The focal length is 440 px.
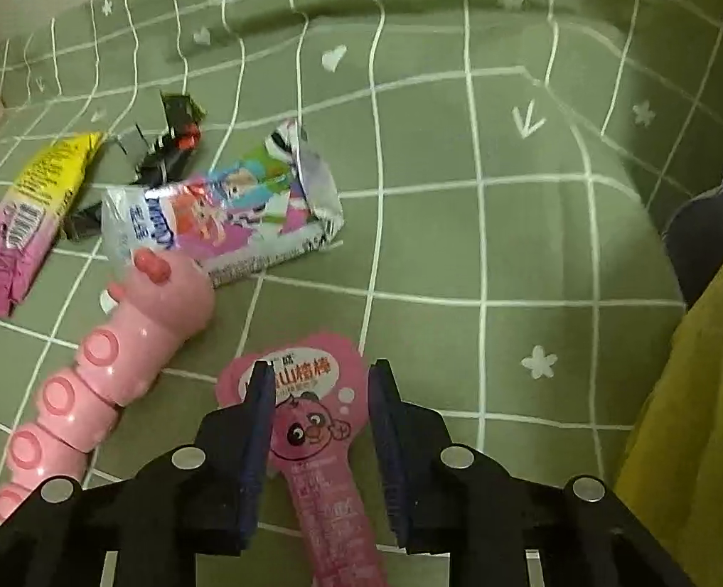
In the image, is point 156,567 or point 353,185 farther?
point 353,185

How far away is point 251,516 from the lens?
0.236ft

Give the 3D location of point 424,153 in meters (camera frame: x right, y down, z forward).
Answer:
(0.028, -0.060, 0.184)

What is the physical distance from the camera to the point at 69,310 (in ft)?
0.577

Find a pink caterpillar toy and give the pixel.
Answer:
(121, 364)

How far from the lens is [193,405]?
15.3cm

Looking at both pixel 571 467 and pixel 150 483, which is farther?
pixel 571 467

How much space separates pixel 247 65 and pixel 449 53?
0.128 metres

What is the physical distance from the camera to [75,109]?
268 millimetres

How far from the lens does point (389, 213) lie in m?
0.193

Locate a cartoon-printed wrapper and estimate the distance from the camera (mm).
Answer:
[220, 214], 185 mm

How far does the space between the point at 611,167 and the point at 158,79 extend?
0.941 ft

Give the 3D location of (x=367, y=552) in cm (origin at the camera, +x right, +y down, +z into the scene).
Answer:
(0.3, 7.4, 11.1)

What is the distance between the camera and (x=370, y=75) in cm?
19.2

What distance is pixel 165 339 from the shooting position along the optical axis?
0.150 meters

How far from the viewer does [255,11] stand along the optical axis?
8.31 inches

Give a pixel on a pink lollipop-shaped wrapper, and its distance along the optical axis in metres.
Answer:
(320, 463), 0.126 metres

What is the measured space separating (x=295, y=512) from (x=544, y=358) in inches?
4.24

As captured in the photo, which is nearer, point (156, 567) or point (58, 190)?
point (156, 567)

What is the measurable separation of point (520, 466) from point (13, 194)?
0.913 feet
